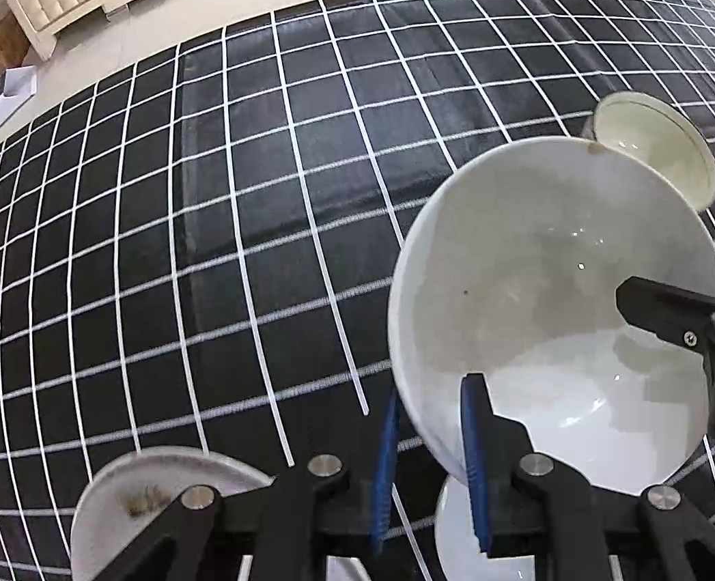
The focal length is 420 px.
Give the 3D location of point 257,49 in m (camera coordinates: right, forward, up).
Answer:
(-0.095, 0.316, 0.206)

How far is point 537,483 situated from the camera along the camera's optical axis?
67 millimetres

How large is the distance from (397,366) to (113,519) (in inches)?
7.57

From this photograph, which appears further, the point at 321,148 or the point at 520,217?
the point at 321,148

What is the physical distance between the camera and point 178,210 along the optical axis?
0.268 meters

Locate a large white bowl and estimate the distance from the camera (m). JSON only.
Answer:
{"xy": [552, 294], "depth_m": 0.136}

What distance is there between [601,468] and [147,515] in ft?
0.695

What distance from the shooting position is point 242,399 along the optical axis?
22.5cm

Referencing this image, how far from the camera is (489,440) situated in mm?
84

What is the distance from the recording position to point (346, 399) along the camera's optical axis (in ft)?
0.723

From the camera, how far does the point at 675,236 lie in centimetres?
10.1

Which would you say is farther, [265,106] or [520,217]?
[265,106]

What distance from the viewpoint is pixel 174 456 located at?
17.2 cm

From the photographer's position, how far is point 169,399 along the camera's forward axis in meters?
0.227

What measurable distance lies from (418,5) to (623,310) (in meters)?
0.343

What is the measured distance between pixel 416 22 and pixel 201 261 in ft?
0.881

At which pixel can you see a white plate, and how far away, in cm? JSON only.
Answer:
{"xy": [147, 506], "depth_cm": 17.8}

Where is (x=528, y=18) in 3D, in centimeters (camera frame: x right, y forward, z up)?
(15.3, 31.3, 26.1)

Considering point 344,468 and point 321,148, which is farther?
point 321,148
